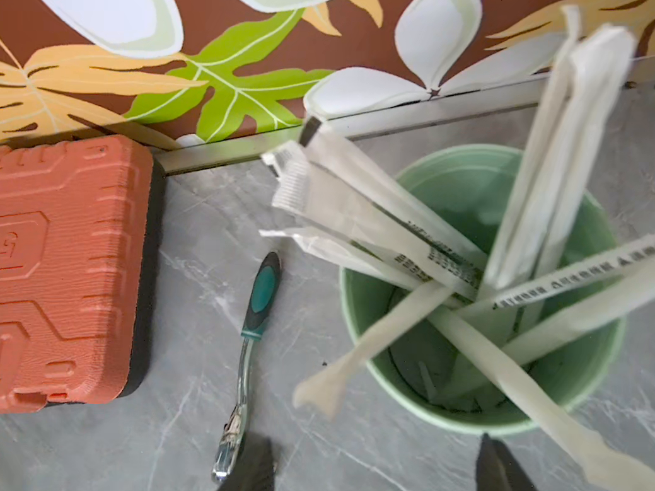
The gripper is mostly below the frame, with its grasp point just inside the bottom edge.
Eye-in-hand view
Closer to the jaws, the green cup or is it the green handle?
green cup

